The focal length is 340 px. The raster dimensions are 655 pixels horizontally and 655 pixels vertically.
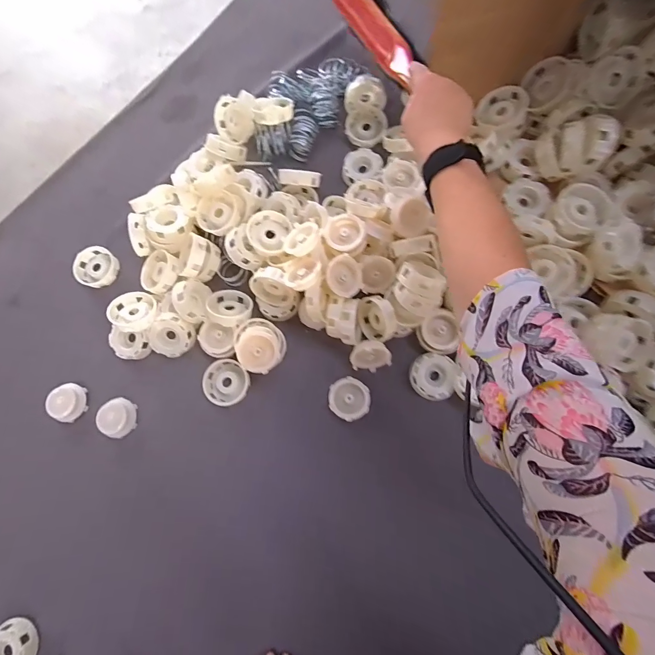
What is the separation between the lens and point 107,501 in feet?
1.618

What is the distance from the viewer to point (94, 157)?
556mm

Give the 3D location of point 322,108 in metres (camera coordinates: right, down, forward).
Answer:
(-0.008, -0.326, 0.511)

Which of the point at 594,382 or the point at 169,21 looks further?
the point at 169,21

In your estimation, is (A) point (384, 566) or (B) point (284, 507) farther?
(B) point (284, 507)

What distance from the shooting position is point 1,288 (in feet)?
1.748

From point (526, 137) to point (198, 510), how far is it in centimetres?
71.3

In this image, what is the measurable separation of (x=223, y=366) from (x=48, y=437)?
0.878ft

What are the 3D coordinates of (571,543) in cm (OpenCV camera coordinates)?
(12.8, 11.3, 18.0)

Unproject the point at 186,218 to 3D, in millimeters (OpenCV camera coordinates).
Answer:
(-198, -153, 482)

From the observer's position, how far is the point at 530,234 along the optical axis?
40.8 cm

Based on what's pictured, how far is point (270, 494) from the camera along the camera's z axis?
1.797ft

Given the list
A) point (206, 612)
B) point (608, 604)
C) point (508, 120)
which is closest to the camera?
point (608, 604)

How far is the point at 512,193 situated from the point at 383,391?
309 mm

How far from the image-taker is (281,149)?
20.23 inches

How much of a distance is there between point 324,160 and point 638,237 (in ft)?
1.340

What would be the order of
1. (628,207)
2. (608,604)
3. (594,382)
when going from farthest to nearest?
(628,207) > (594,382) > (608,604)

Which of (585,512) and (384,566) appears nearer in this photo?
(585,512)

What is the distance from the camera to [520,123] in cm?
43.8

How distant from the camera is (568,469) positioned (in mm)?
190

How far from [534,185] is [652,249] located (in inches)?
5.63

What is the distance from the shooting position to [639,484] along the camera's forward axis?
0.171m

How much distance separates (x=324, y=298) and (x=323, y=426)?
0.215 meters
